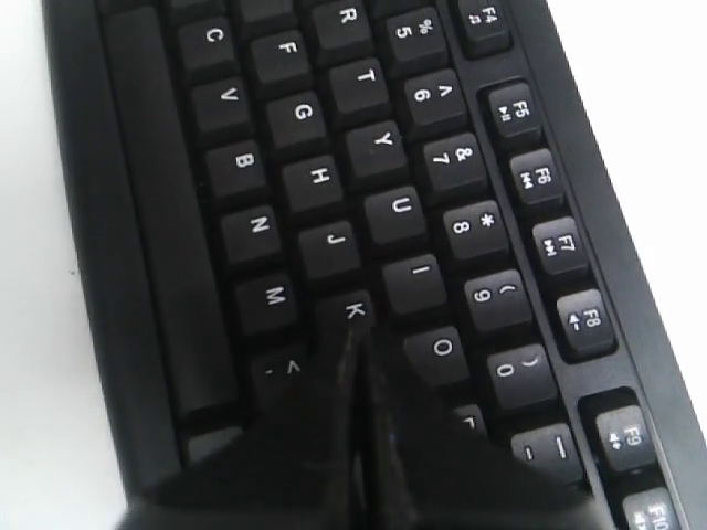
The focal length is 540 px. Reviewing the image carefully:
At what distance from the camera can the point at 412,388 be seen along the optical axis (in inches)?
3.46

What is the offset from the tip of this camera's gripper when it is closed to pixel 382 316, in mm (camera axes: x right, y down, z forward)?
(6, -15, 21)

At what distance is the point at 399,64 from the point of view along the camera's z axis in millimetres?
152

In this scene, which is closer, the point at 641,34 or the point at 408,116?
the point at 408,116

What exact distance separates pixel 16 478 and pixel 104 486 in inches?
1.03

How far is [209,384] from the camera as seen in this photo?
140 millimetres

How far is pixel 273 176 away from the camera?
0.150 meters

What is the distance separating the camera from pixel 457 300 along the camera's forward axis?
0.141 metres

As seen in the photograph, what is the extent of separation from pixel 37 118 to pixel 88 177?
0.038 m

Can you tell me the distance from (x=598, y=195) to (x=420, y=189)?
0.047m

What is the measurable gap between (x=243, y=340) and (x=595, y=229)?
0.317 ft

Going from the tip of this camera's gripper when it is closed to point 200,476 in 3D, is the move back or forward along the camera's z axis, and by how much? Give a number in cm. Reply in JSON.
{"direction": "back", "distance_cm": 6.0}

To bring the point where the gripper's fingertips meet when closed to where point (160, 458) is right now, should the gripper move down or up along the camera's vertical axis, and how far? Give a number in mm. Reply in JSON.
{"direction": "down", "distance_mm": 21}

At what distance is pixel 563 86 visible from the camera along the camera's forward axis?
15.1 centimetres

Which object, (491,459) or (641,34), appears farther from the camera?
(641,34)

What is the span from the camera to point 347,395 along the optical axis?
3.38 inches

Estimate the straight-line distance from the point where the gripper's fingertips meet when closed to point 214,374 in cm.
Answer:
4.2

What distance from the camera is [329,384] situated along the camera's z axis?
0.290 ft

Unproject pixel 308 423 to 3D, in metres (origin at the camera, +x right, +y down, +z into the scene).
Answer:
(-0.006, 0.025, 0.075)

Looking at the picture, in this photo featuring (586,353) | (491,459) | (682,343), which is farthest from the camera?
(682,343)

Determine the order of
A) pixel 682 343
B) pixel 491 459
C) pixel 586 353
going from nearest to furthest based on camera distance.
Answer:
pixel 491 459
pixel 586 353
pixel 682 343

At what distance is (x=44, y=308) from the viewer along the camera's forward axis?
6.46 inches

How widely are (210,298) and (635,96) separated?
141 mm

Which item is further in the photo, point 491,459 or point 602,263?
point 602,263

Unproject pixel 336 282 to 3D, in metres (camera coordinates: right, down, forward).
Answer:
(-0.004, 0.010, 0.142)

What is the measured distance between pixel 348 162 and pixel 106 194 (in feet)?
0.223

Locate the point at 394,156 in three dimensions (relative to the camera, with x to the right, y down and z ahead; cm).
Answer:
(1.1, -2.4, 14.7)
